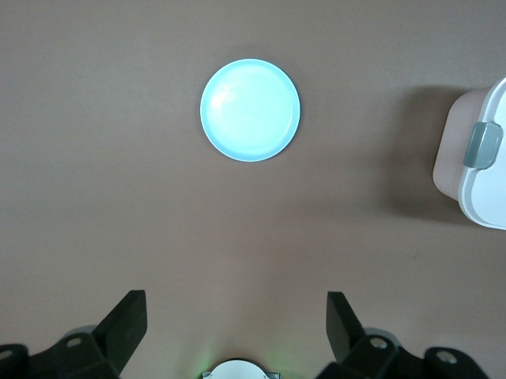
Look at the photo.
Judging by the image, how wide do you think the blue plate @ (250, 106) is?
The true width of the blue plate @ (250, 106) is 0.185 m.
